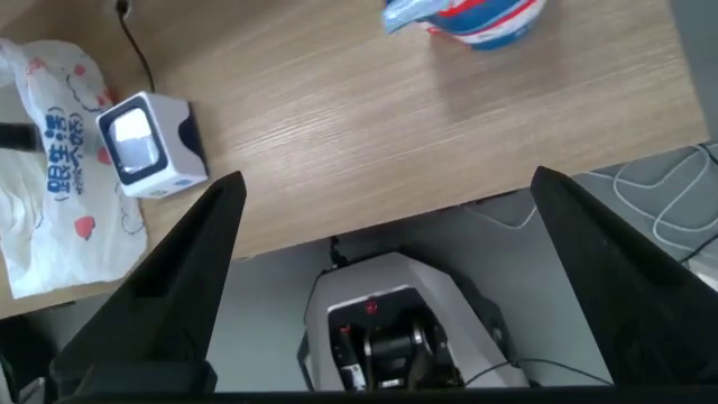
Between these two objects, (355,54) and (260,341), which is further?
(260,341)

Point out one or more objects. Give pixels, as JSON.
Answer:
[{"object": "pouch", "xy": [471, 17]}]

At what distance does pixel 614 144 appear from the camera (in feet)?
1.047

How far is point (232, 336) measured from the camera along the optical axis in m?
1.362

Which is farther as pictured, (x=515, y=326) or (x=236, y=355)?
(x=236, y=355)

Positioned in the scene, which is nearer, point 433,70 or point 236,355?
point 433,70

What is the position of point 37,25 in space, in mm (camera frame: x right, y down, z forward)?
(-525, -284, 584)

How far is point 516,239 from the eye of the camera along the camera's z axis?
1.047m

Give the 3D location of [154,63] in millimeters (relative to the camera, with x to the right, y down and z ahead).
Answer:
(-282, -188, 495)

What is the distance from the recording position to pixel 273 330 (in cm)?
129.8

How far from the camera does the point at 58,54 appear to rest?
1.582ft

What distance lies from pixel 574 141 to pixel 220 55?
0.414 meters

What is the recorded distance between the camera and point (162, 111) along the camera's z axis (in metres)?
0.433

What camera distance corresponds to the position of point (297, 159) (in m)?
0.422

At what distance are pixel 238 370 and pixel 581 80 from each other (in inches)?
56.96

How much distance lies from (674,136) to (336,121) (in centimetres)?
31.2

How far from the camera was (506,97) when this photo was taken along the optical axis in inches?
13.59

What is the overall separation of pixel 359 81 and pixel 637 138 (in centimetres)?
26.6
